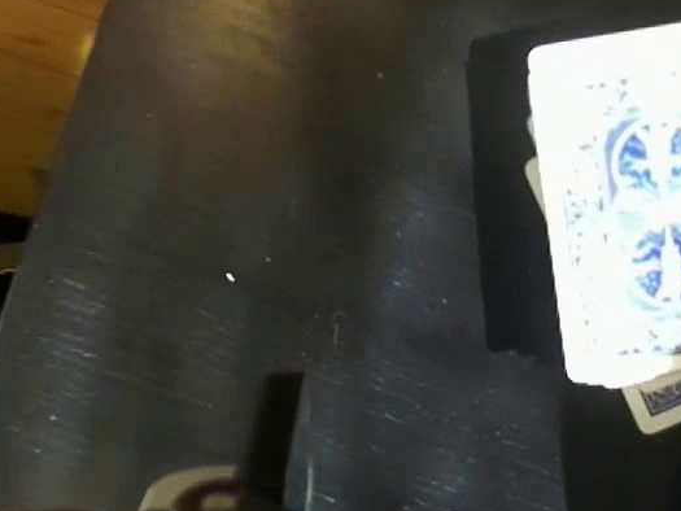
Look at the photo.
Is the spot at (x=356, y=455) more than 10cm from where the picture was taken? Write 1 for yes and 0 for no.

1

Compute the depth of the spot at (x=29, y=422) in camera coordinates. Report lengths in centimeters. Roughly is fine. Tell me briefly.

The depth is 30cm.

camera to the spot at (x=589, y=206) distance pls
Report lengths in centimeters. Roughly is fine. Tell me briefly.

The depth is 27cm.

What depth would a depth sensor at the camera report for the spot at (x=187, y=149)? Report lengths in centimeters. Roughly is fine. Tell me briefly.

29cm from the camera.

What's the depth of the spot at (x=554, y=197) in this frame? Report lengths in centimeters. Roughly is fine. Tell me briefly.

About 27cm.

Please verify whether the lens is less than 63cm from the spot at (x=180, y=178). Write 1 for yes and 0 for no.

1

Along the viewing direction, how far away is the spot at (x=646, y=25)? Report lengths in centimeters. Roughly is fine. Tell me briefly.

Looks like 27cm.

